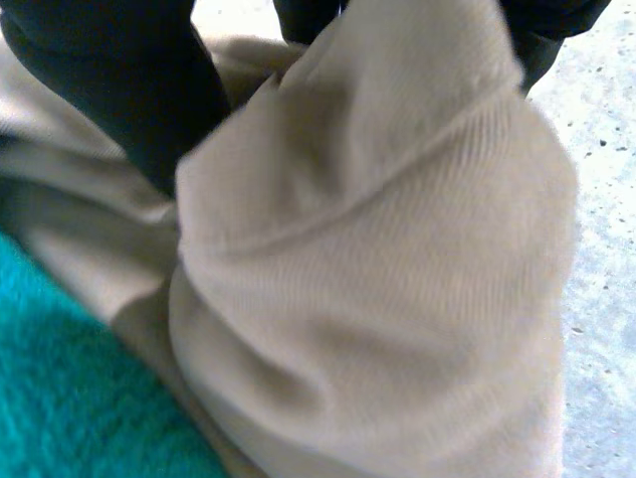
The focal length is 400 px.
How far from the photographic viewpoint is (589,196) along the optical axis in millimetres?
452

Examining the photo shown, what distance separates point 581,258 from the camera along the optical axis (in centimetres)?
44.3

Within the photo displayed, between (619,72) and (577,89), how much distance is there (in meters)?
0.049

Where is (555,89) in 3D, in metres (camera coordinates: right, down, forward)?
(0.288, -0.182, 0.477)

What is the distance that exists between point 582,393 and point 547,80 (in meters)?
0.365

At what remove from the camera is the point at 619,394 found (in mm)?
416

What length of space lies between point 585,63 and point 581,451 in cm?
44.1

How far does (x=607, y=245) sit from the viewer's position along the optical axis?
1.444 feet

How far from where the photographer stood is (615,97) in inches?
18.20

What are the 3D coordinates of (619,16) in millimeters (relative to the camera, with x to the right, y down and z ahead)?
(364, -269, 476)

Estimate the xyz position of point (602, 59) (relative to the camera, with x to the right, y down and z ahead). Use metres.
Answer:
(0.342, -0.215, 0.472)

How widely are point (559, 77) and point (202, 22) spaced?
1.636 ft

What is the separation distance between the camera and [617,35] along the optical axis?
1.552 ft

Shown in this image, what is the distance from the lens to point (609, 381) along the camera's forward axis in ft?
1.377

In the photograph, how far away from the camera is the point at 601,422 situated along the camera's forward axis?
0.416 metres

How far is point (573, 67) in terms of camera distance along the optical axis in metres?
0.477
